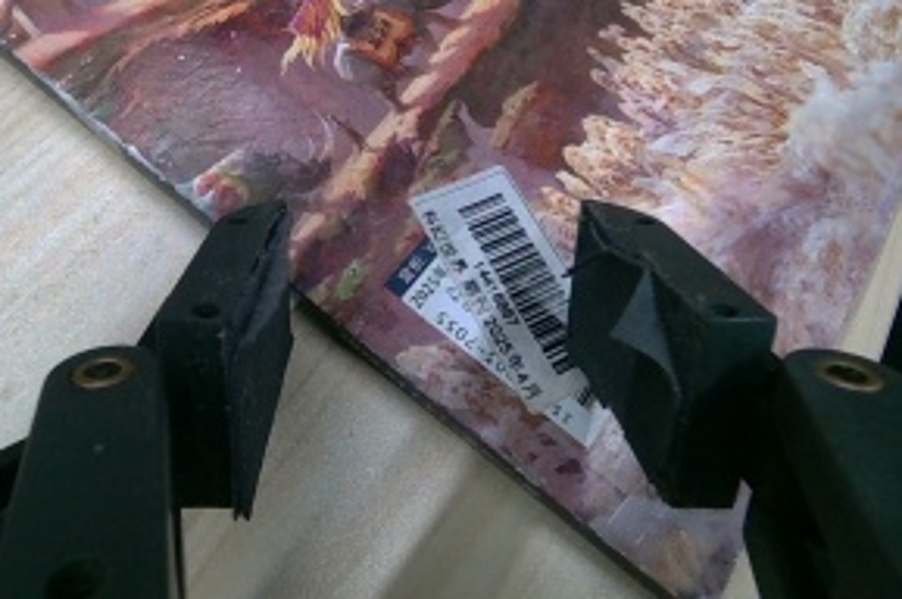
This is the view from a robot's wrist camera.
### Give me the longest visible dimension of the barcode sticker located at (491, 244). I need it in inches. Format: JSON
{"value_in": 1.6}

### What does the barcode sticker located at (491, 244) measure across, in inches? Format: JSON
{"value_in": 0.7}

